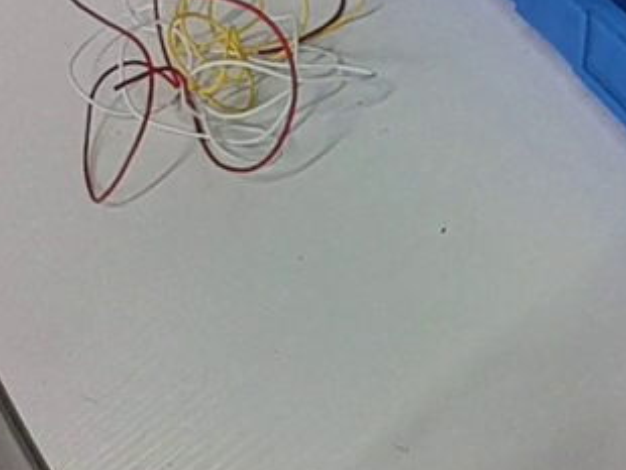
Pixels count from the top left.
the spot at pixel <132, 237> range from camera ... 11.3 inches
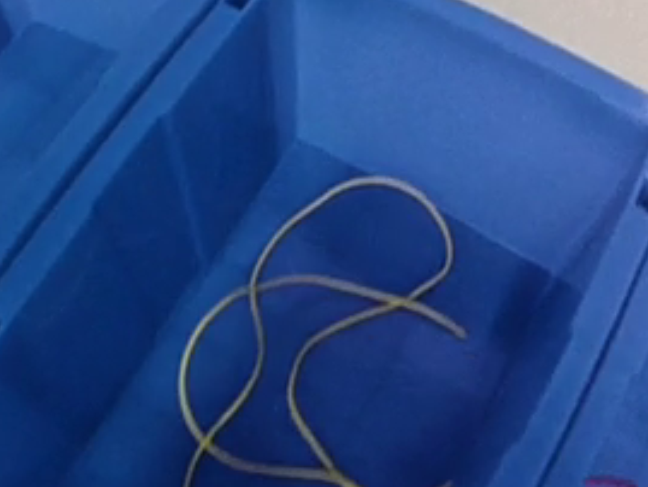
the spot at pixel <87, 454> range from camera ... 11.8 inches
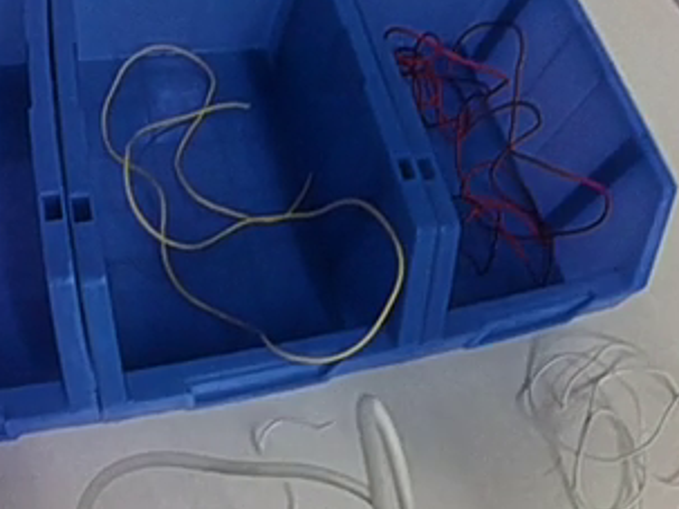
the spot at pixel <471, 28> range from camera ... 20.1 inches
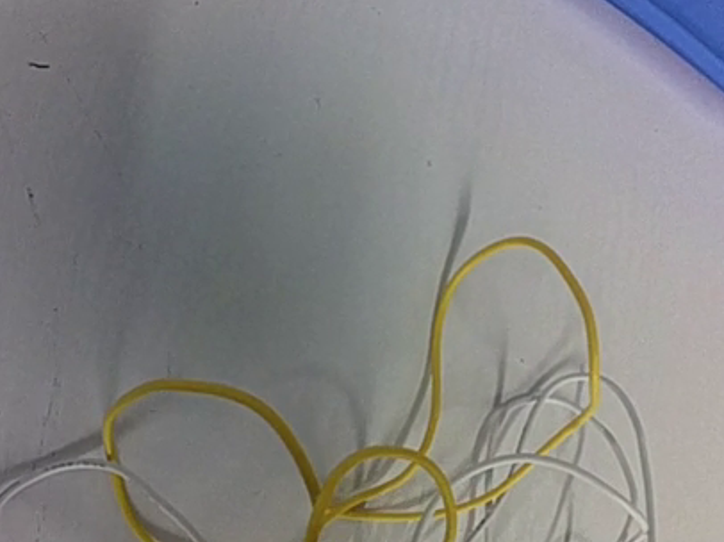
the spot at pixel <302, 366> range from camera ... 5.0 inches
